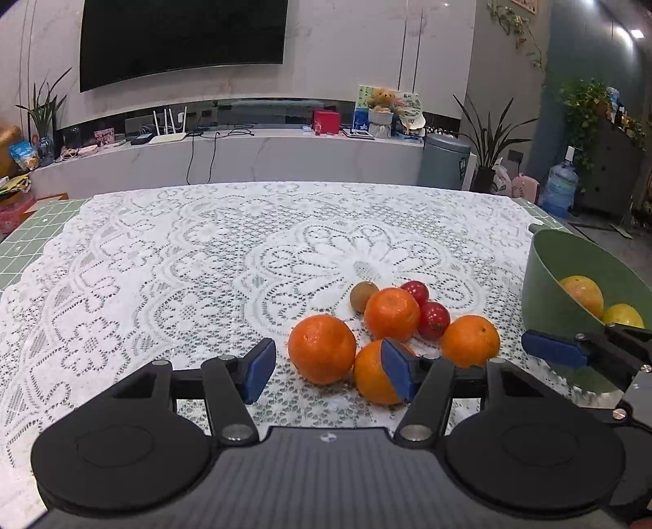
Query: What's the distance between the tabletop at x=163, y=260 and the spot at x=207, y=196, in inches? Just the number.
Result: 7.5
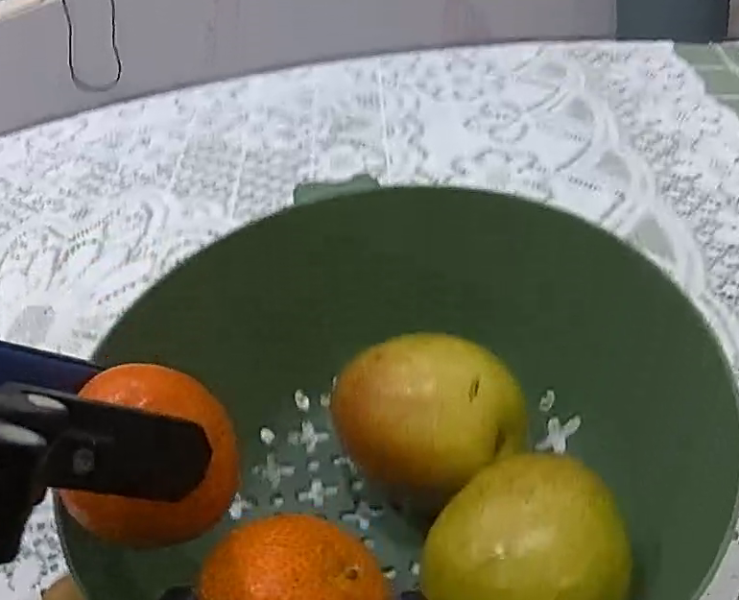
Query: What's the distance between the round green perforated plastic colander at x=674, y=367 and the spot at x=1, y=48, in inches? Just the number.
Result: 68.1
